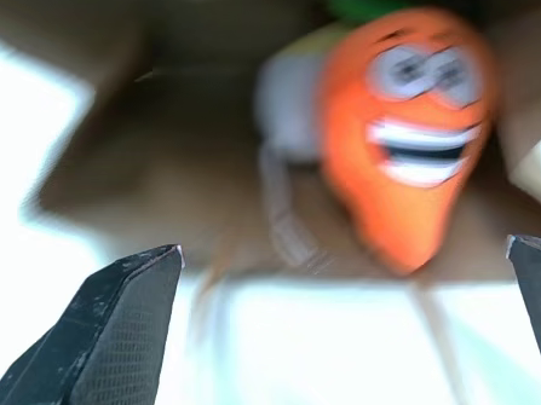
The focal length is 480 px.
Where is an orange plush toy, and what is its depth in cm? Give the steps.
Position in the image: (408, 85)
Endpoints: (354, 219), (446, 12)
Apparent size = √((446 - 354)² + (219 - 12)²) = 227 px
Actual size ≈ 8.8 cm
Depth = focal length · actual size / apparent size = 480 · 8.8 / 227 = 18.6 cm
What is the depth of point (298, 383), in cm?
16.3
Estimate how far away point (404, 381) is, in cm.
16.2
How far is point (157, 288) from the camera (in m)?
0.088
